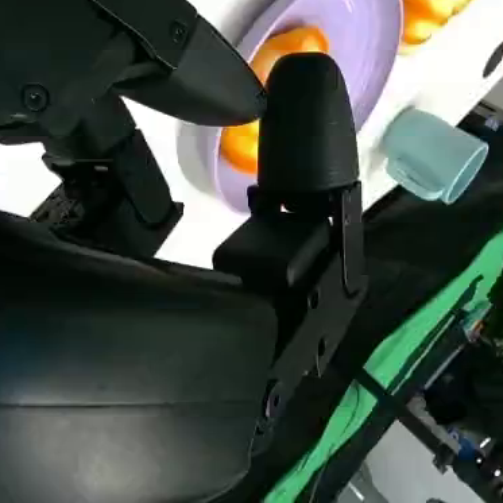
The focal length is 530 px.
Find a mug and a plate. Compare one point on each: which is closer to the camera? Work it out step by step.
Mug: pixel (433, 157), depth ≈ 55.4 cm
Plate: pixel (360, 10), depth ≈ 38.4 cm
Depths: 38.4 < 55.4
Answer: plate
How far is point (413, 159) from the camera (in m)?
0.57
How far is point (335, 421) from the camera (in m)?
0.86
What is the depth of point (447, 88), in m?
0.66
